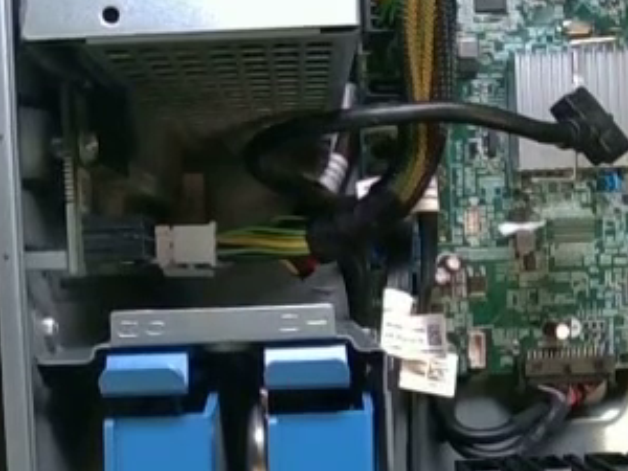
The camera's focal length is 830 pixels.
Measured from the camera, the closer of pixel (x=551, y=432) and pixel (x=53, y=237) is pixel (x=53, y=237).
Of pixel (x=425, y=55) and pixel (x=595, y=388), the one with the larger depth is pixel (x=595, y=388).
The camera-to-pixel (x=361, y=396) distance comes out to 0.167 m.
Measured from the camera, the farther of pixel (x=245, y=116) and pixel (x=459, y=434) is pixel (x=459, y=434).
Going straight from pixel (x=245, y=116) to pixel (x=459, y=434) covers 0.141 m.
